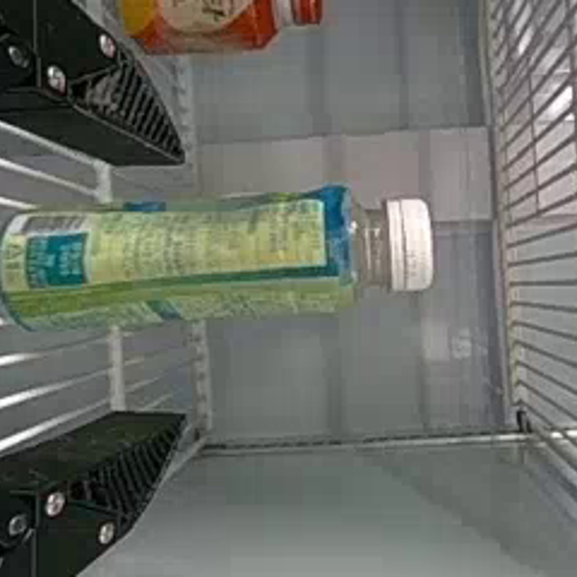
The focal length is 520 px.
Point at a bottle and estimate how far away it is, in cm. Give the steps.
Pixel: (138, 263)
Edges: (207, 201), (217, 316)
Size in the image = sqrt((217 - 207)^2 + (316 - 201)^2) = 115 px
Actual size ≈ 4.9 cm
Depth = focal length * actual size / size in the image = 520 * 4.9 / 115 = 22.2 cm
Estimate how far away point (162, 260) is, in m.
0.205
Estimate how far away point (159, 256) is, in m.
0.205
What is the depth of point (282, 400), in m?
0.492
